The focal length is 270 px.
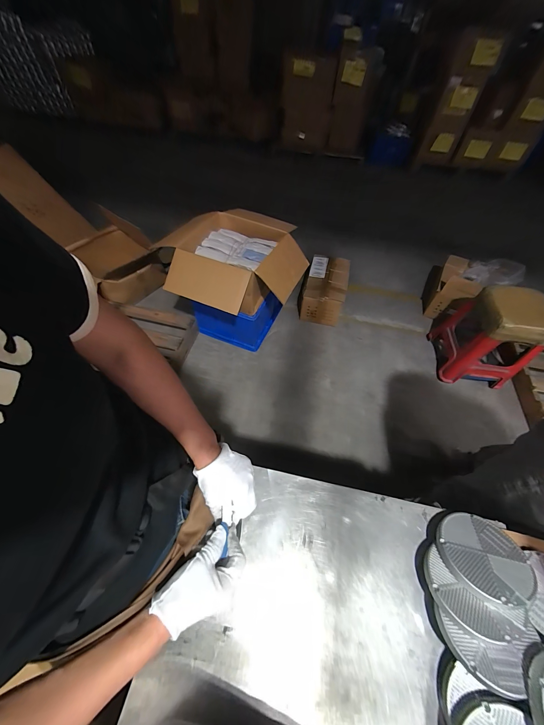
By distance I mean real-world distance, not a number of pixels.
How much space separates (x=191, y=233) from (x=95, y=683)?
5.001ft

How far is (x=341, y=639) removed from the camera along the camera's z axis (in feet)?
1.43

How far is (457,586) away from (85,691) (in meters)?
0.53

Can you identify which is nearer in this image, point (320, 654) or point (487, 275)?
point (320, 654)

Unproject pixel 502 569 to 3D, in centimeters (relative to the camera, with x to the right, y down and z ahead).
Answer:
(39.0, 35.0, 45.4)

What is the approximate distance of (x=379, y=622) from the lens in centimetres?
45.3

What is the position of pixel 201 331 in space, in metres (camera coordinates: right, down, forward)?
(-0.447, -0.197, 1.713)

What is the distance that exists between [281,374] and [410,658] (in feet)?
4.19

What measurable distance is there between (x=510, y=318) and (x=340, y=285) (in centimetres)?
88.4

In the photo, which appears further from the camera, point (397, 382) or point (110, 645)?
point (397, 382)

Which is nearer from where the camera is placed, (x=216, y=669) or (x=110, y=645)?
(x=110, y=645)

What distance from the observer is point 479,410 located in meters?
1.42

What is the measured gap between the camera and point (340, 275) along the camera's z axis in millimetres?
1778

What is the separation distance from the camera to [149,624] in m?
0.30

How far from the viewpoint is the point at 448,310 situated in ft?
6.06

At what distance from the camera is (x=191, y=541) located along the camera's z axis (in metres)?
0.39

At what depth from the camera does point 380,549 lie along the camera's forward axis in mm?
508

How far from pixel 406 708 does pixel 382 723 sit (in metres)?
0.04

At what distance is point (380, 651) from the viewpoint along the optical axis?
0.43 metres

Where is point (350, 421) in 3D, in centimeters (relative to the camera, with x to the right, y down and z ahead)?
(43.7, 32.7, 149.6)

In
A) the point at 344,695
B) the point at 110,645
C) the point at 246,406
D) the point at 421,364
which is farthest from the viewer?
the point at 421,364

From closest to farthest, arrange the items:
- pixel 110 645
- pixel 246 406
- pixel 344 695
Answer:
pixel 110 645, pixel 344 695, pixel 246 406

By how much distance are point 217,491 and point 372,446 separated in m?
1.20
